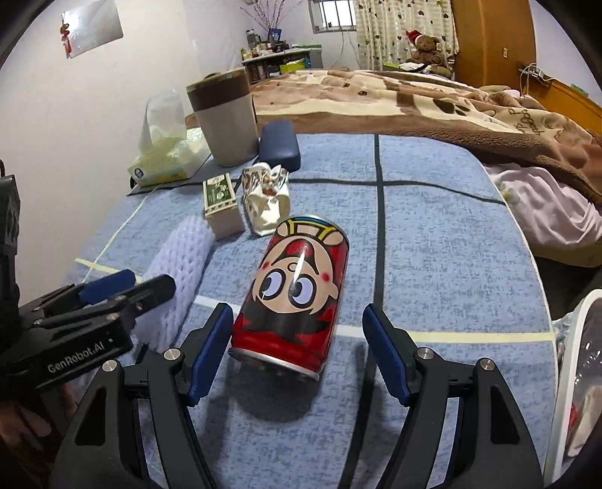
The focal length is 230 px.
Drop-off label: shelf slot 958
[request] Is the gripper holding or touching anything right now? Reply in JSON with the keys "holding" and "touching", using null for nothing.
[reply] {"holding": null, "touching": null}
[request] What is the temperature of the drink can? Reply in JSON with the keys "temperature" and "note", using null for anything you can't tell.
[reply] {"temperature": null, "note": "The photo can't show how warm or cold the can is."}
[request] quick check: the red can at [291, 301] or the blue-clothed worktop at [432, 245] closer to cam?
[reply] red can
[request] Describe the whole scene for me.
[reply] A robot gripper with black and blue fingers is over a table with a blue checked covering, where there is a red can with a cartoon face, a white foam net, a small box and a cup with a brown top. Behind the table is a bed with a brown and beige patterned blanket. Further back there is a teddy bear in a red hat, a patterned curtain and a small desk.
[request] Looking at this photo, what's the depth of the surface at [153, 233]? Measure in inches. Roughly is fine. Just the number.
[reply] 9
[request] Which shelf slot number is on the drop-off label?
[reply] The drop-off label gives shelf slot 958.
